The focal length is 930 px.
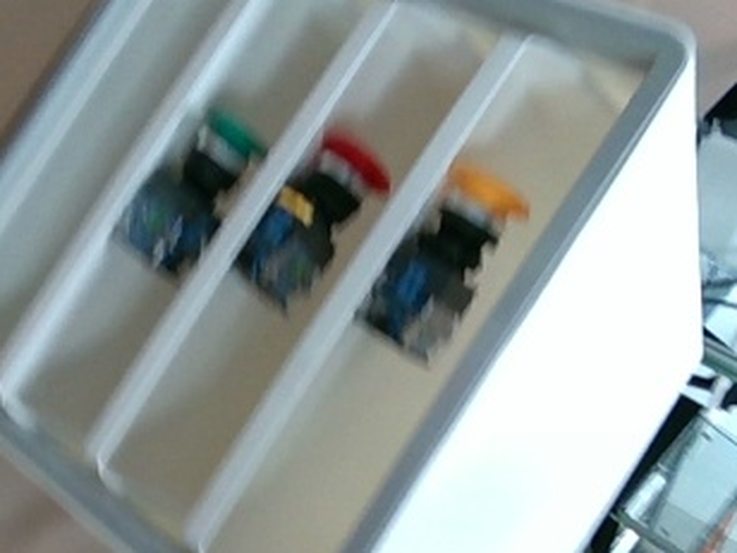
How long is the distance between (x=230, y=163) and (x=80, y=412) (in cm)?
14.0

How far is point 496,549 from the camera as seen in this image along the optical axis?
1.516 ft

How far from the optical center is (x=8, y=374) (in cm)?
41.7

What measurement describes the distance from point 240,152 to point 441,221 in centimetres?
10.9

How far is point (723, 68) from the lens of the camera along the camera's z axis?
4.726 ft

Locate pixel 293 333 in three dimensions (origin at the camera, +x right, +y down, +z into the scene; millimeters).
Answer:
(-35, 26, 418)

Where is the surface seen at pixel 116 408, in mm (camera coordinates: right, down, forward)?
(-111, 57, 395)

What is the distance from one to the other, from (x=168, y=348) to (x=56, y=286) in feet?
0.231

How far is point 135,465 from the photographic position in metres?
0.397

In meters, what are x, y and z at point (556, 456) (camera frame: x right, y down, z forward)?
(0.093, 0.090, 0.469)

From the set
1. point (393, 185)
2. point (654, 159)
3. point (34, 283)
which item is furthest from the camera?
point (34, 283)

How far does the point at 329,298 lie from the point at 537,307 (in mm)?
108

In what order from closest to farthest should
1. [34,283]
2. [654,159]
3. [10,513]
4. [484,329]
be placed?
[484,329]
[654,159]
[34,283]
[10,513]

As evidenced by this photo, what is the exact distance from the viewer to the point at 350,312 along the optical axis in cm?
37.7

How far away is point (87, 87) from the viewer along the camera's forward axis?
0.478 m

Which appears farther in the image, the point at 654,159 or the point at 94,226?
the point at 94,226

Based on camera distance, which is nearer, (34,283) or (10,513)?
(34,283)

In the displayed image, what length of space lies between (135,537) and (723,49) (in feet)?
4.162

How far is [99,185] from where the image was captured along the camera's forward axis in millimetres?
487

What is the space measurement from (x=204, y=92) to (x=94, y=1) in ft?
0.298

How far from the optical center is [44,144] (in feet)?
1.543

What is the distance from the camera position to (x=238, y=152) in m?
0.446

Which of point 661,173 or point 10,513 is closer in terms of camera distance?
point 661,173
